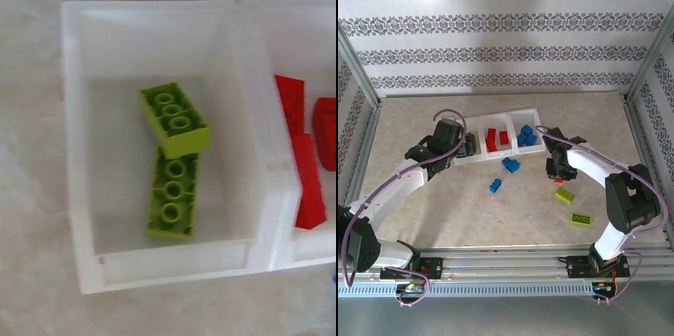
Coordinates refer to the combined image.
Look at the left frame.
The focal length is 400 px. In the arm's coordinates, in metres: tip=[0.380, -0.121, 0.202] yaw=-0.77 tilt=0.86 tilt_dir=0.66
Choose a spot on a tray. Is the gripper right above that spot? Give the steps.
Tray: at (167, 265)
Where the gripper would land: (115, 321)
Error right in the image ≈ 0.028 m
Error up in the image ≈ 0.031 m
Image right, in the arm's axes = (cos(yaw), sin(yaw)) = (cos(-0.77), sin(-0.77)) = (0.718, -0.696)
Image up, in the arm's axes = (-sin(yaw), cos(yaw)) = (0.696, 0.718)
Move = error right * image right + error up * image up = 0.028 * (0.718, -0.696) + 0.031 * (0.696, 0.718) = (0.042, 0.003) m
Target = tip + move = (0.380, -0.121) + (0.042, 0.003) = (0.422, -0.118) m
Distance to move = sqrt(0.042^2 + 0.003^2) = 0.042 m
Lined up (within 0.02 m)? 0.042 >= 0.02, so no
